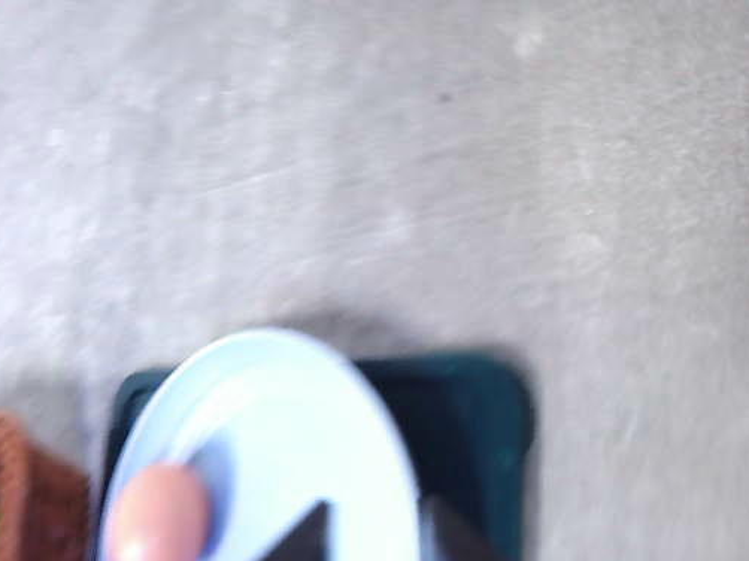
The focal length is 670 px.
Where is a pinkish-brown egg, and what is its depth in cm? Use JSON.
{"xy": [158, 528], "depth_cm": 31.4}
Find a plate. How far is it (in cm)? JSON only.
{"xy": [267, 411], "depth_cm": 31.8}
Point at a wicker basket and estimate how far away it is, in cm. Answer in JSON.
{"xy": [39, 493], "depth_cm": 37.4}
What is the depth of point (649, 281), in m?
0.226
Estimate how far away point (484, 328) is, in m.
0.262
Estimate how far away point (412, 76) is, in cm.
30.7
